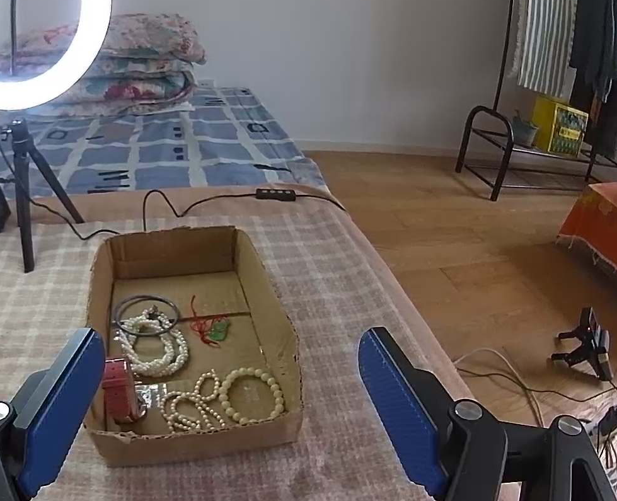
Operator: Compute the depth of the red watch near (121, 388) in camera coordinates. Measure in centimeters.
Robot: 25.2 cm.
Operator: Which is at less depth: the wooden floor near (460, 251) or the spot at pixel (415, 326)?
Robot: Closer: the spot at pixel (415, 326)
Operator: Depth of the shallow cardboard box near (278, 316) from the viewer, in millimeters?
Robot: Close to 358 mm.
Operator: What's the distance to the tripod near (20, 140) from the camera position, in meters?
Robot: Roughly 0.386 m.
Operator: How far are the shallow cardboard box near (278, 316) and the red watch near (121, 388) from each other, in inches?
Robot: Looks like 6.2 in.
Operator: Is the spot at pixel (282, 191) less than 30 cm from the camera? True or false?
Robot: False
